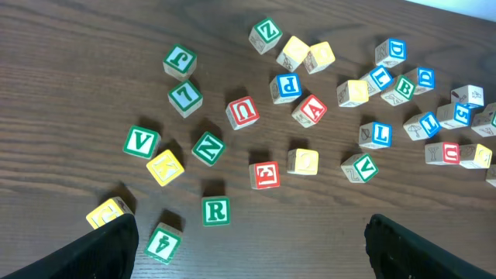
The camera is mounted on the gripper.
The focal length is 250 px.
If this photo were printed on thin paper and viewed through the back against a light, would the plain-looking yellow block at x=112, y=208 appear to the right or left of the green block at x=215, y=209? right
If this photo were mirrored horizontally, would the plain-looking yellow block at x=112, y=208 appear to the right or left of the green block at x=215, y=209? right
